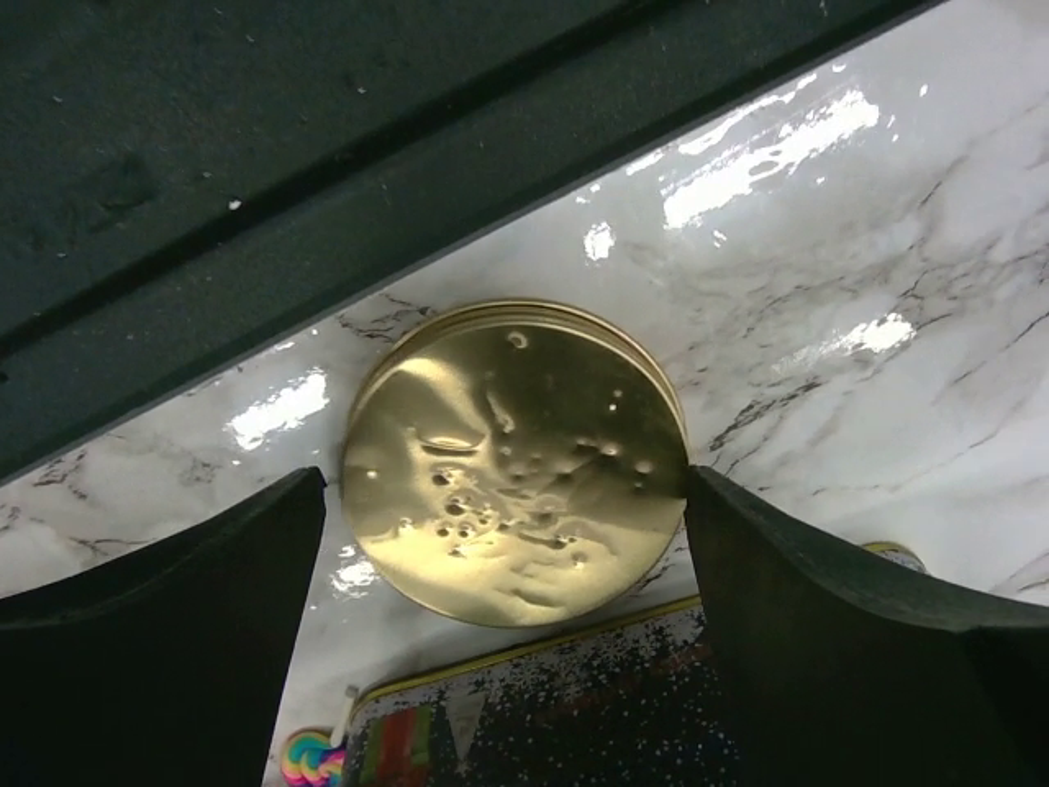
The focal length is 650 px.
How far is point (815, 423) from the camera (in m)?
0.159
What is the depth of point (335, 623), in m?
0.179
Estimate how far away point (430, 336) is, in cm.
13.6
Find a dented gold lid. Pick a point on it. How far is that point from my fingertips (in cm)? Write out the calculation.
Where the fingertips would meet: at (502, 482), depth ≈ 14.9 cm
Dented gold lid: at (515, 466), depth ≈ 14.1 cm
Forward = object depth − fingertip depth = 14.1 − 14.9 = -0.8 cm
Right of the fingertips ≈ 0.3 cm
Down from the fingertips ≈ -0.5 cm
Total distance = √(forward² + right² + down²) = √((-0.8)² + 0.3² + (-0.5)²) = 1.0 cm
